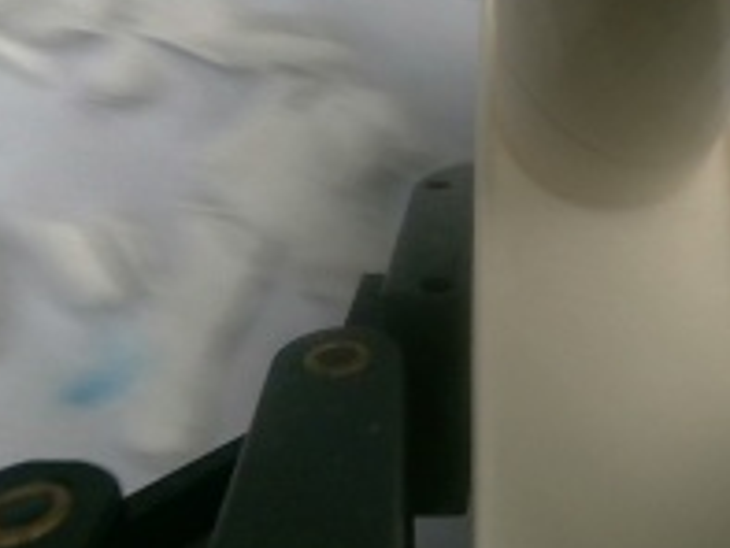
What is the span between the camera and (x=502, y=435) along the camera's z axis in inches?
2.87

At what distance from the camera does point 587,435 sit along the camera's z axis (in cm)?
7.2

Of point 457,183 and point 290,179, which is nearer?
point 457,183

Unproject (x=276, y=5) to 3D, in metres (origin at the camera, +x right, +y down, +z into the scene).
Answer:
(-0.018, -0.055, 0.167)

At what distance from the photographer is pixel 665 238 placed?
0.262 ft

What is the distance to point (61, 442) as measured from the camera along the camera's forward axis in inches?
5.16

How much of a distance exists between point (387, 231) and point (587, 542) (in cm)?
9.4

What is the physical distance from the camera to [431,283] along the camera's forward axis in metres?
0.086

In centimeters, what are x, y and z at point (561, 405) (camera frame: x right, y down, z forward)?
(1.8, 1.2, 7.3)

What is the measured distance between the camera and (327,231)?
15.2 centimetres

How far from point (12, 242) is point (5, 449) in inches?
1.26

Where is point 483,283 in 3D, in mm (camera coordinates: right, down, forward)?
(12, 1, 81)

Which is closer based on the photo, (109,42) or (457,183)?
(457,183)

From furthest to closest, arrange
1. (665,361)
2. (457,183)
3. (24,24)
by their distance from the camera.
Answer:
(24,24)
(457,183)
(665,361)

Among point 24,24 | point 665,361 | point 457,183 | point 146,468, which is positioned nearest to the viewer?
point 665,361

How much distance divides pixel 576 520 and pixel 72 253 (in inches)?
3.93

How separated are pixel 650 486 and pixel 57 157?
11.4 centimetres

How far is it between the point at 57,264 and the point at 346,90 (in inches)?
2.42

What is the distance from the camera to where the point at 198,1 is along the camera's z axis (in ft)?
0.534

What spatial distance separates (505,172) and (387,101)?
0.082 meters

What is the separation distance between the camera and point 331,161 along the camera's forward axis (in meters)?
0.157

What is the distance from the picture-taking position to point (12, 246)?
13.9 cm
